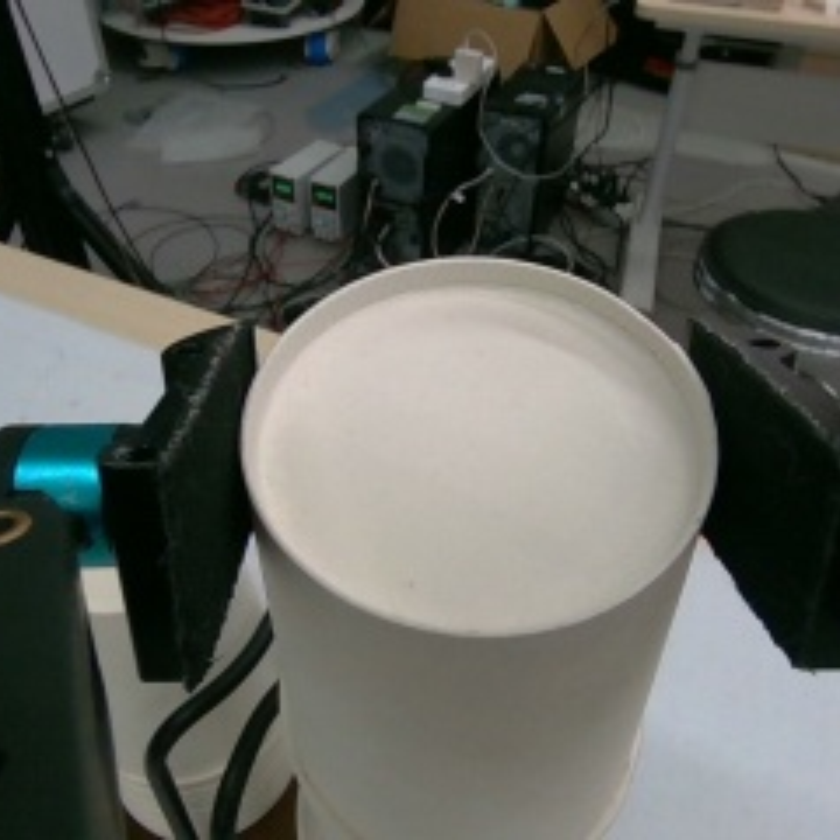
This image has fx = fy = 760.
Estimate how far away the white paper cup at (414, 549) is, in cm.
8.6
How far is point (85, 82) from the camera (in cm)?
231.5
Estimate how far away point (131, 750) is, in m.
0.240
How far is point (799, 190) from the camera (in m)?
2.190
